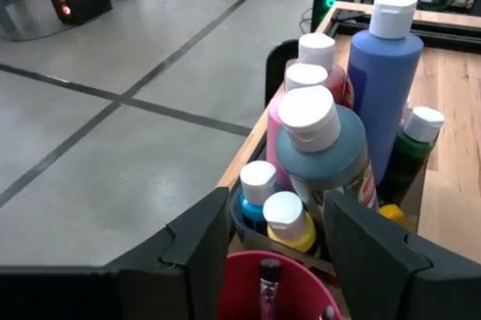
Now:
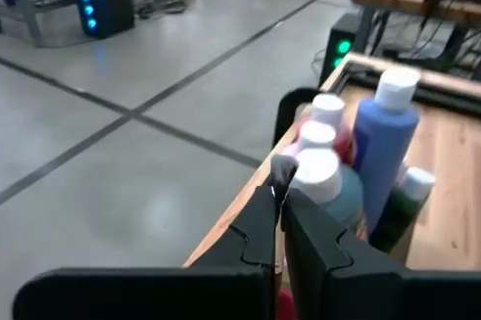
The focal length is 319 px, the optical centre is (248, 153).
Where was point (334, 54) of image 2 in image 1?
[321, 10]
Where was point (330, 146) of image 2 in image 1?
[322, 85]
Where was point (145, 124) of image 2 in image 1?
[136, 108]
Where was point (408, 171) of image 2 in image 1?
[413, 112]
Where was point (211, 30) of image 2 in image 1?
[191, 2]
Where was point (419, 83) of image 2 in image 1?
[416, 19]
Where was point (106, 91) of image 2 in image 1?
[91, 79]
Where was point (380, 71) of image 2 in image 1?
[371, 16]
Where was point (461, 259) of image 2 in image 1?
[478, 201]
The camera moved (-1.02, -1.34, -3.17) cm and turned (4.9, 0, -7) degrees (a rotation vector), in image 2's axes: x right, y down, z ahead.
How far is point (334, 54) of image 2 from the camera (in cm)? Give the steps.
Same point in image 1: (321, 10)
Lens distortion: small
Without the rotation = (321, 10) rotated by (-4.9, 0, 7) degrees = (333, 51)
Parallax in y = 51 - 54 = -3 px, too small to triangulate
Depth by eye: about 222.8 cm
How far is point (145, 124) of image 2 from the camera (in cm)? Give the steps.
Same point in image 1: (136, 108)
Lens distortion: small
Without the rotation = (136, 108) rotated by (-4.9, 0, 7) degrees = (142, 122)
Parallax in x = 142 - 145 = -3 px, too small to triangulate
Depth by eye: about 201.3 cm
